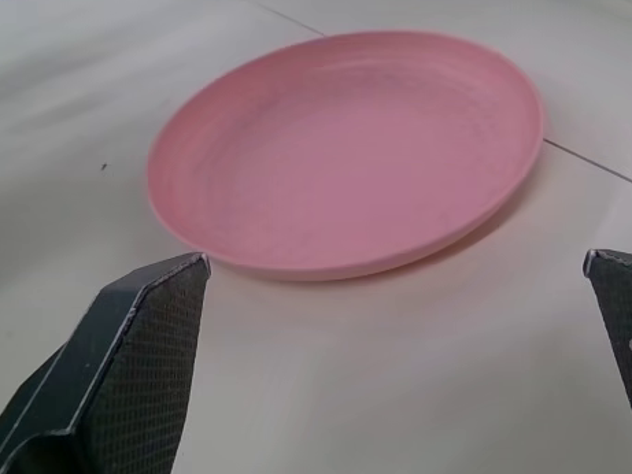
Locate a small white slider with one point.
This image doesn't seem to have a small white slider in it.
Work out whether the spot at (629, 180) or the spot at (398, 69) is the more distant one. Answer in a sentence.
In terms of distance to the camera, between the spot at (629, 180) and the spot at (398, 69) the larger belongs to the spot at (398, 69).
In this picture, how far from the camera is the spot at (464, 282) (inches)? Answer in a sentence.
The range from the camera to the spot at (464, 282) is 8.6 inches.
